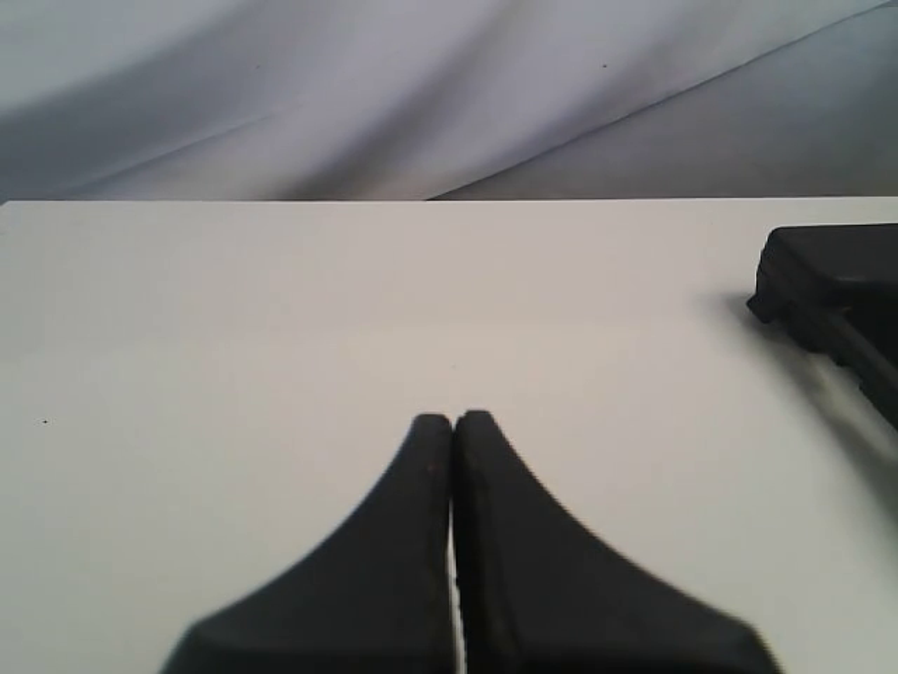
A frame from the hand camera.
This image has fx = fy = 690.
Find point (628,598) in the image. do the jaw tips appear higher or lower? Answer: Higher.
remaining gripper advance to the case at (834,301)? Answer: 304 mm.
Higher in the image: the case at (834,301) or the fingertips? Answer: The case at (834,301).
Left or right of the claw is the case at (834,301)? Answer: Right.
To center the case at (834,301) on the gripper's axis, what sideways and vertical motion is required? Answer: Right by 238 mm; down by 77 mm.
